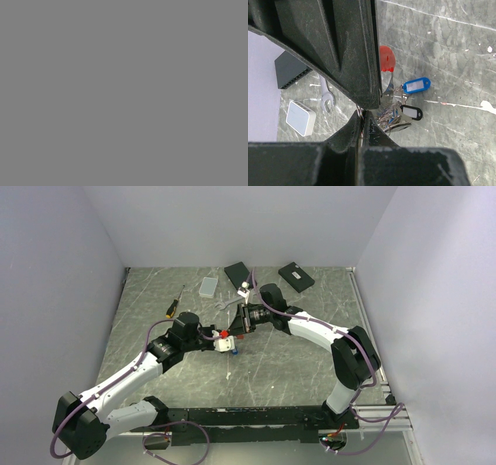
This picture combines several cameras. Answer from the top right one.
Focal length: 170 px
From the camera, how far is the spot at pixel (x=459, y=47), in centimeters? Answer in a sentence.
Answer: The picture puts the spot at pixel (x=459, y=47) at a depth of 25.7 centimetres.
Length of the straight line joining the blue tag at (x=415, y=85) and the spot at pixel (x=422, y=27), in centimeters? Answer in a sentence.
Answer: The direct distance between the blue tag at (x=415, y=85) and the spot at pixel (x=422, y=27) works out to 10.3 centimetres.
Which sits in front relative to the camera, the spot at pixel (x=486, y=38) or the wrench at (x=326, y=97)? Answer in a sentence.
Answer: Looking at the spot at pixel (x=486, y=38) and the wrench at (x=326, y=97), the camera sits closer to the spot at pixel (x=486, y=38).
